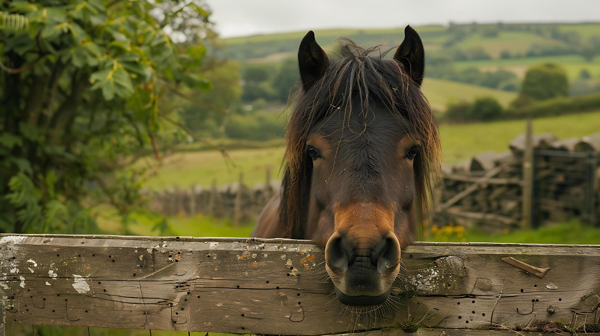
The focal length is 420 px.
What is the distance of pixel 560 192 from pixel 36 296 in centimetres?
1314

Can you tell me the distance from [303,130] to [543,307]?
1431 millimetres

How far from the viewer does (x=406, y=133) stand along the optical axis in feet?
7.20

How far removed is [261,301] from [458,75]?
42640mm

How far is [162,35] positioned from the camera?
3701 mm

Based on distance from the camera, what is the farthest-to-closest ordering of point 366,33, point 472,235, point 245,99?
1. point 366,33
2. point 245,99
3. point 472,235

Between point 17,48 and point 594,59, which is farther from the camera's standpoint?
point 594,59

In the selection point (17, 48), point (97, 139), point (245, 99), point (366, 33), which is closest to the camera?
point (17, 48)

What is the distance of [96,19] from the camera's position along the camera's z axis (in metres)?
3.33

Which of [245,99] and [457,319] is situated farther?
[245,99]

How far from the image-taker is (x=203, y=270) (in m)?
1.69

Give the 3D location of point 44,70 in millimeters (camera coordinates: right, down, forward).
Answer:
(-2462, -938, 4016)

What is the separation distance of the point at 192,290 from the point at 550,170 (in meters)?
12.9

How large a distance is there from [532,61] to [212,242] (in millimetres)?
49444

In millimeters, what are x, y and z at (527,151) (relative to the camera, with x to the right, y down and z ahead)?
(6508, -487, 11930)

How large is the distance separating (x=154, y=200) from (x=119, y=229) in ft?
52.0

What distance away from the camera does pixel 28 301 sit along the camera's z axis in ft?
5.95

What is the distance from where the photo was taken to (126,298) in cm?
174

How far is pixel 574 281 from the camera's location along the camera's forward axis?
5.24 feet

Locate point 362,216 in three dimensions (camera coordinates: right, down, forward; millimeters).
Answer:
(259, 204, 1738)

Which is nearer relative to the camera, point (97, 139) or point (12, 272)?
point (12, 272)

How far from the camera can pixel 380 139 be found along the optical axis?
2.09m

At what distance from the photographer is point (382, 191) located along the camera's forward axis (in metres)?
1.90
